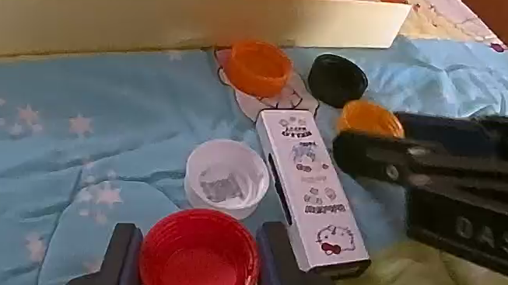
Query: Before the grasp: does the black cap seen at column 338, row 80 fit within a 5 cm grip aperture?
(a) No (b) Yes
Result: (b) Yes
